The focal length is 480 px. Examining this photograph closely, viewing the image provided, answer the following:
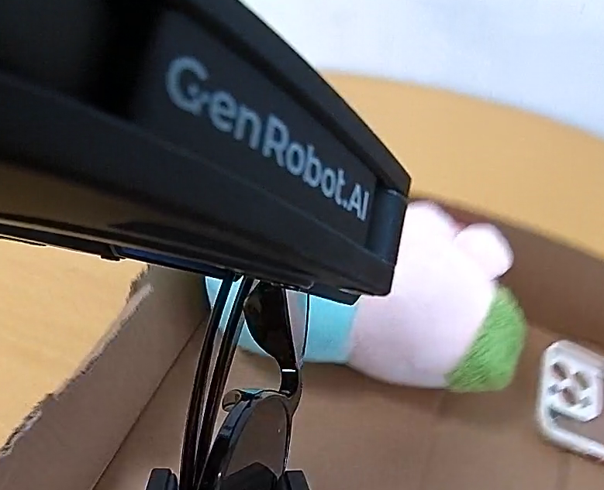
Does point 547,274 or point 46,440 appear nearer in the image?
point 46,440

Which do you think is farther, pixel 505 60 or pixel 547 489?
pixel 505 60

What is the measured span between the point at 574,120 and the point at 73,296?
71.5 centimetres

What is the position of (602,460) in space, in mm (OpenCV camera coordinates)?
(198, 118, 238)

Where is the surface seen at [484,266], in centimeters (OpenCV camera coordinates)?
(10.0, 0.8, 25.0)

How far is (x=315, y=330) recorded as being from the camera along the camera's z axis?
25.0cm

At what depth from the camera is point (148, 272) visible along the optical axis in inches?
10.23

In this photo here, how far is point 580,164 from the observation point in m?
0.539

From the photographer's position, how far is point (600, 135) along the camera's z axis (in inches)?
24.66

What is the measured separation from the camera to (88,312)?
0.340m

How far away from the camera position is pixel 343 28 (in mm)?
696

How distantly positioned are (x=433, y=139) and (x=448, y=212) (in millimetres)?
287

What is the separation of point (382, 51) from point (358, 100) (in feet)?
0.424

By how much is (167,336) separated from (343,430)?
0.122 meters

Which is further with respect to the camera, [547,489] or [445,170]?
[445,170]

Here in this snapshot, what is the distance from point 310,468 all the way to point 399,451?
2.07 inches

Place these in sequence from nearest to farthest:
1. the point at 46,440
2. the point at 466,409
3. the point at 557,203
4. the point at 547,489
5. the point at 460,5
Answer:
the point at 46,440 → the point at 547,489 → the point at 466,409 → the point at 557,203 → the point at 460,5

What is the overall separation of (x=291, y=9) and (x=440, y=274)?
1.993ft

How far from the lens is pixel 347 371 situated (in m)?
0.290

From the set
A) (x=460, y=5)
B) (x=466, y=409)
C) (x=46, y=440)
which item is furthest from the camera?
(x=460, y=5)

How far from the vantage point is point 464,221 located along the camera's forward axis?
28.9 centimetres

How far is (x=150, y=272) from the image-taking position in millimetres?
261

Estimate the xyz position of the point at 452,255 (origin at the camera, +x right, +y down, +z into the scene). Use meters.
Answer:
(0.080, 0.003, 0.248)
